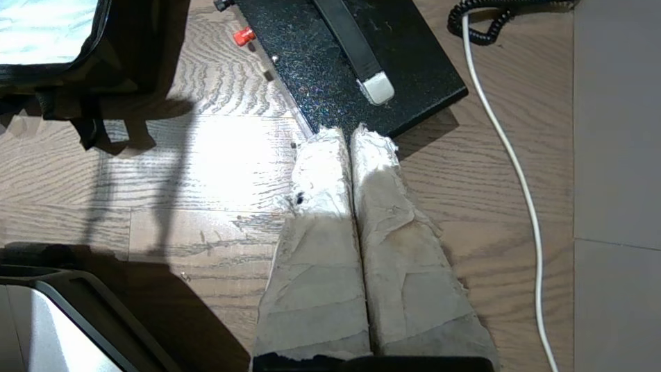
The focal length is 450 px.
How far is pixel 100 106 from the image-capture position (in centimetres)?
59.4

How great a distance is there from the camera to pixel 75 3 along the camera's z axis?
23.66 inches

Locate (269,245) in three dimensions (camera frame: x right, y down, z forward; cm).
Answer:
(-8.3, 8.1, 60.5)

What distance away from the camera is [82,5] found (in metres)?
0.602

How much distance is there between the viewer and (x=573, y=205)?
618 millimetres

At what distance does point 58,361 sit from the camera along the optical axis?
34.1 cm

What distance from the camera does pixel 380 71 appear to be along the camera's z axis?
464mm

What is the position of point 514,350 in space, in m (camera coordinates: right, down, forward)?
(0.245, 0.220, 0.612)

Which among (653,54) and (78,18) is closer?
(653,54)

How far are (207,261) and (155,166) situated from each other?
15.1cm

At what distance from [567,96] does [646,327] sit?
0.305m

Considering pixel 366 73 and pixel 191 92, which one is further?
pixel 191 92

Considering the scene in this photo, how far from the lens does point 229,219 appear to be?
1.993ft

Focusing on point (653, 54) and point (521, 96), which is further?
point (521, 96)

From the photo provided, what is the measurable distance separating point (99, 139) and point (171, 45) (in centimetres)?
16.5

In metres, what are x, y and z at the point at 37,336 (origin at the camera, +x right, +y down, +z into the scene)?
(-0.228, 0.118, 0.338)

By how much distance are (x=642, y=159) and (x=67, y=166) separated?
710 millimetres

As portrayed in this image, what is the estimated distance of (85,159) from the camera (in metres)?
0.600

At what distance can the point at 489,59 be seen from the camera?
24.71 inches

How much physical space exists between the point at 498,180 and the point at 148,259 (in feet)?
1.603

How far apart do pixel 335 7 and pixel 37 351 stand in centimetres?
41.5
